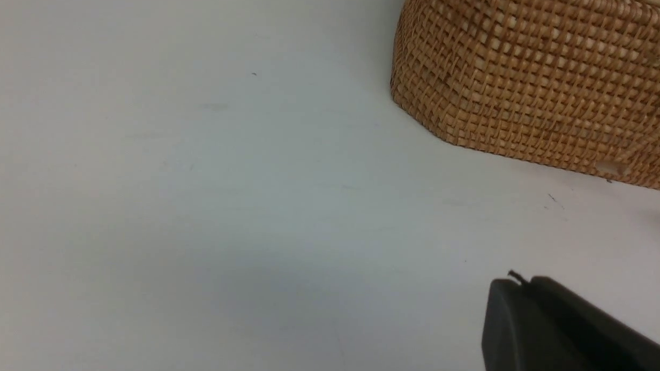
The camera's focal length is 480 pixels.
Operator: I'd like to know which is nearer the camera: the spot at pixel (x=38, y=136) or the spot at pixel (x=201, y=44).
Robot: spot at pixel (x=38, y=136)
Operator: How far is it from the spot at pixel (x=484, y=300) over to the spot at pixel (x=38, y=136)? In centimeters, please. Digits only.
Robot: 25.7
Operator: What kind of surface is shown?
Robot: A smooth, pale surface
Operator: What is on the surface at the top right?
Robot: A brown wicker basket is on the surface at the top right.
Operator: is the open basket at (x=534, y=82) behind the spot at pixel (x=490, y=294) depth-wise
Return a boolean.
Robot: True
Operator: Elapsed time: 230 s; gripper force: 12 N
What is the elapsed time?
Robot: 230 s
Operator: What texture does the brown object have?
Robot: It has a tightly woven texture.
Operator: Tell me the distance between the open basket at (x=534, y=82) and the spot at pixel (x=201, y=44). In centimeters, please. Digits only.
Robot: 23.5
